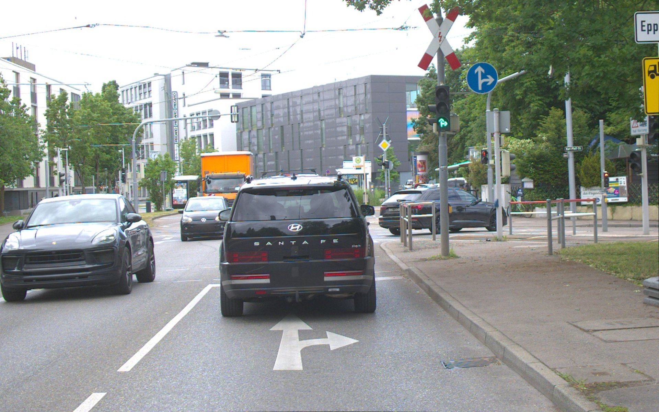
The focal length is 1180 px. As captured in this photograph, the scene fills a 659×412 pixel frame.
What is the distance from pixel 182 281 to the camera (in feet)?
66.3

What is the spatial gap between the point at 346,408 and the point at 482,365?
2354 mm

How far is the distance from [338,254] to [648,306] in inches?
134

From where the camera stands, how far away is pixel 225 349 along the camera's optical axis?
11.5m

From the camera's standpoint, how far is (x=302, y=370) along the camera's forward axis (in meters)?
10.2

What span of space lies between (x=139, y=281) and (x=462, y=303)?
6267mm

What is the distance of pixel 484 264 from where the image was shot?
19.2 m

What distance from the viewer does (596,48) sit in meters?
15.9

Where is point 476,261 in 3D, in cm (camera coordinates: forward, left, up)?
(2044, -260, -102)

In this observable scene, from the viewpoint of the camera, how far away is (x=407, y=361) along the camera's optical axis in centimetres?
1071

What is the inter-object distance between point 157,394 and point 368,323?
4.82m

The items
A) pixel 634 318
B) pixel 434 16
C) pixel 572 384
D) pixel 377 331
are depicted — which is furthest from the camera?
pixel 434 16

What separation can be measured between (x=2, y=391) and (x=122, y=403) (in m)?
1.15

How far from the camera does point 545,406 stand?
8.28m

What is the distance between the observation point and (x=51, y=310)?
1623 cm

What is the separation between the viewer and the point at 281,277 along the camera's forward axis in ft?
43.3

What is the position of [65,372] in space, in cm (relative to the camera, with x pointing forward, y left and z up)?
(1009, 224, -146)

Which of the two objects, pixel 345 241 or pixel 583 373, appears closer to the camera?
pixel 583 373

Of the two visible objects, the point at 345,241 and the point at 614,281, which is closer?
the point at 345,241

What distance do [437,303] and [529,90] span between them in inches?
1746

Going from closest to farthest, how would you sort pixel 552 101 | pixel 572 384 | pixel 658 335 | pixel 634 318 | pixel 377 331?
pixel 572 384 < pixel 658 335 < pixel 634 318 < pixel 377 331 < pixel 552 101

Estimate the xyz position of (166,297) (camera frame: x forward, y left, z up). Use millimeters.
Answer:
(17218, 2347, -1391)
